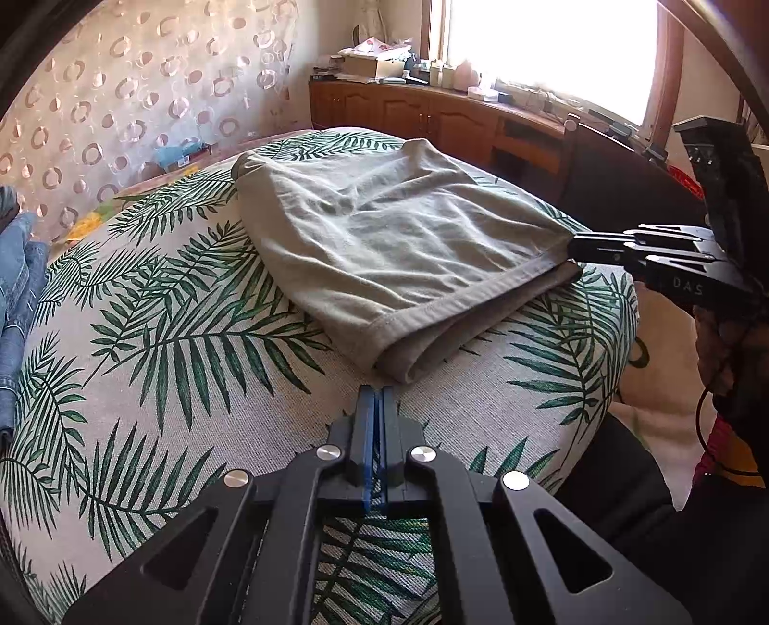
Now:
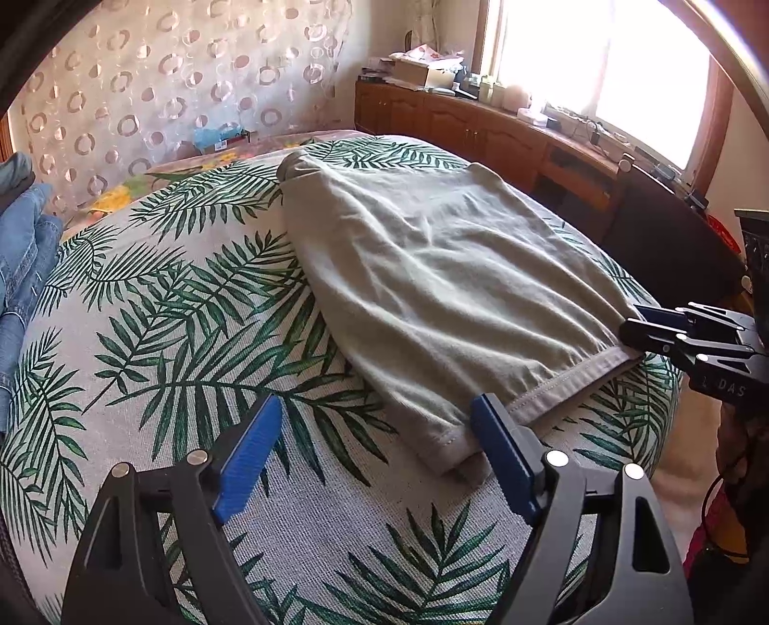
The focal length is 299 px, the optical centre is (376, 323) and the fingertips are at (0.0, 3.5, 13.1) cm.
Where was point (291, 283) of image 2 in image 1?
[246, 256]
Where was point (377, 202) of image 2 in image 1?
[311, 181]
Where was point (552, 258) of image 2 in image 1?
[471, 201]
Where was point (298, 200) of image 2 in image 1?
[248, 192]
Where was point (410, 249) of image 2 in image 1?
[340, 212]
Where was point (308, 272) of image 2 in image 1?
[257, 244]
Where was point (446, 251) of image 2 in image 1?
[369, 211]
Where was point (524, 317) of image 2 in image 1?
[439, 251]
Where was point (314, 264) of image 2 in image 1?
[260, 237]
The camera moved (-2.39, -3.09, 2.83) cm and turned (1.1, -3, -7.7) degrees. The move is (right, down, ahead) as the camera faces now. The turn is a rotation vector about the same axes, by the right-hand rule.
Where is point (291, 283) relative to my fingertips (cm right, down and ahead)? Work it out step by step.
In image 1: (246, 256)
Lens distortion: too large to triangulate
Depth ≈ 16.4 cm
Right of the camera ≈ -4.8 cm
Down from the camera ≈ -2.3 cm
Offset = (right, down, depth) − fingertips = (-4.8, -2.3, 16.4) − (0.0, 3.5, 13.1) = (-4.8, -5.8, 3.3) cm
Between the fingers? no
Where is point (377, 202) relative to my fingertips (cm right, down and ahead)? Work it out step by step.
In image 1: (311, 181)
Lens distortion: too large to triangulate
Depth ≈ 18.8 cm
Right of the camera ≈ 0.1 cm
Down from the camera ≈ -8.1 cm
Offset = (right, down, depth) − fingertips = (0.1, -8.1, 18.8) − (0.0, 3.5, 13.1) = (0.1, -11.6, 5.7) cm
Between the fingers? no
